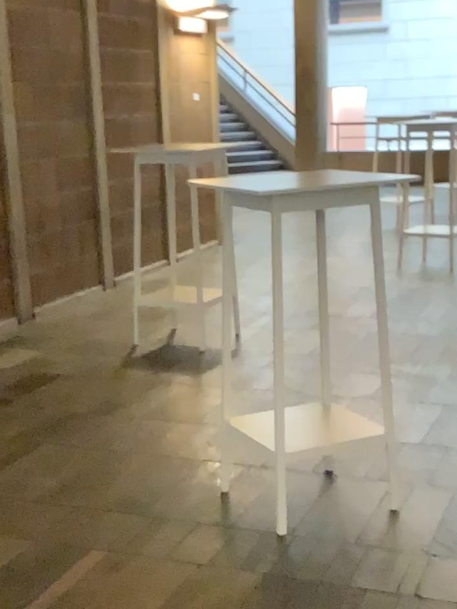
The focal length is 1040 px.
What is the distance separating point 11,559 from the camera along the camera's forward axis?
3391 mm

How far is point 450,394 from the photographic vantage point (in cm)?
490

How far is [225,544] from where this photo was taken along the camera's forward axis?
3450 millimetres

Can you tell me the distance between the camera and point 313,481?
3928 mm

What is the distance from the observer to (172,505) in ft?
12.4

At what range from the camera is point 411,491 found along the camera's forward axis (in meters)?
3.85

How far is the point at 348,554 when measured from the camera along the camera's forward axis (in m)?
3.35
